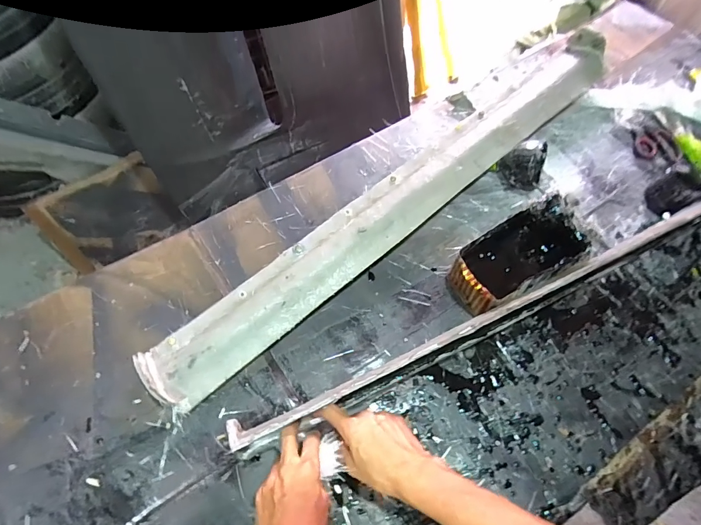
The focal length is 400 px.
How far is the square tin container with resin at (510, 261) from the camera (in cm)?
60.2
